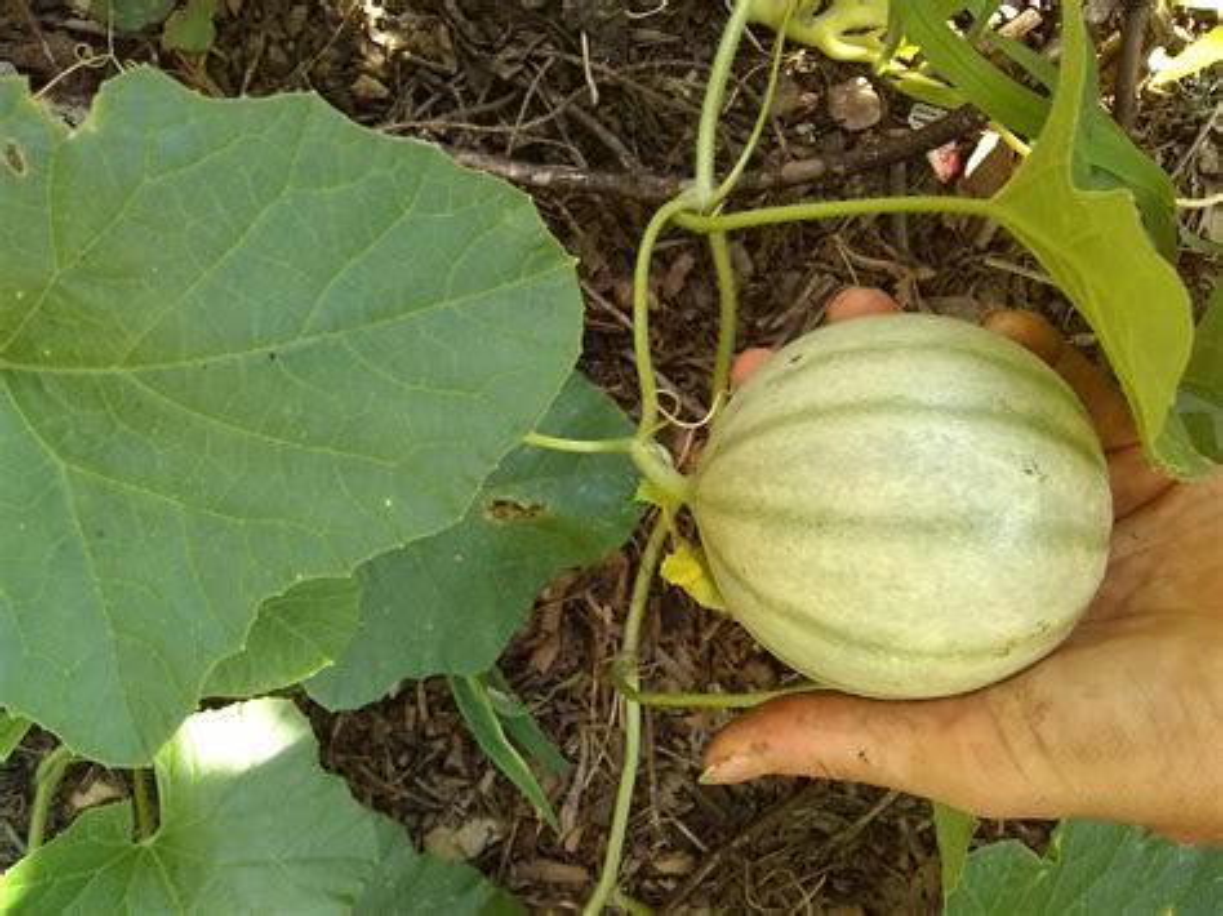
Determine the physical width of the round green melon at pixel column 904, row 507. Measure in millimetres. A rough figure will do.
82mm.

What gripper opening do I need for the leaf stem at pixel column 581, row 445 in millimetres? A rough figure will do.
3mm.

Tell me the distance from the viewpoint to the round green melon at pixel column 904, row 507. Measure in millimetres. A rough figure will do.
492mm.

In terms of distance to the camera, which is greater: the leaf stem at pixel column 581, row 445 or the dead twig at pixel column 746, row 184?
The dead twig.

